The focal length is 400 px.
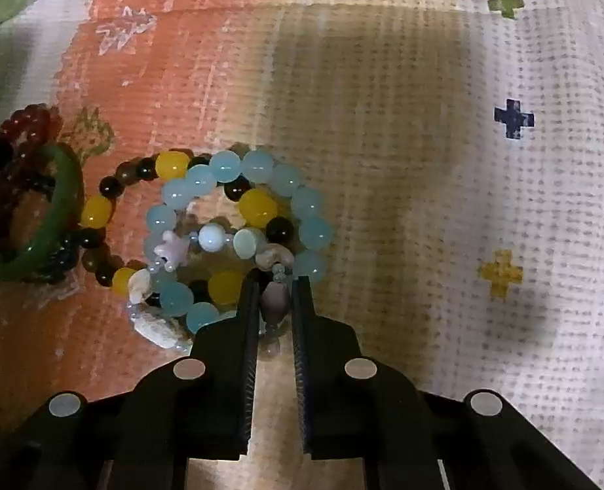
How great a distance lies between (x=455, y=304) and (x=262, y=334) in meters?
0.065

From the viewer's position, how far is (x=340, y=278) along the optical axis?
0.440ft

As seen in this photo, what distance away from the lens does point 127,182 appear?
0.511ft

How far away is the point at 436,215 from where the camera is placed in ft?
0.427

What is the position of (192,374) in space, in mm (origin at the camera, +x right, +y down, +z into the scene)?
(-22, 27, 77)

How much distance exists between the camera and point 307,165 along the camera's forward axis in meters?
0.144

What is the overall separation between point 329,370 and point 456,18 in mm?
145

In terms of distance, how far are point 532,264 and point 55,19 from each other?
0.950 feet

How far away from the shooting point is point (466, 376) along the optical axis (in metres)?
0.118

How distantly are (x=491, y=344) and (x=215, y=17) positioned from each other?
7.10 inches

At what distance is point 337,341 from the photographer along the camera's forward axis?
94mm

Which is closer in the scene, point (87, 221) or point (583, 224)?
point (583, 224)

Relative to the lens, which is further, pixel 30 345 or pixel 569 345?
pixel 30 345

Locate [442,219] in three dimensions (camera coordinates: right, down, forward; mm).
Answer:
(47, -8, 130)

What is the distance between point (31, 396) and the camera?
0.149 m

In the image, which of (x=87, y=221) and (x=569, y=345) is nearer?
(x=569, y=345)

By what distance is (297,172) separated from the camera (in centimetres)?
14.1
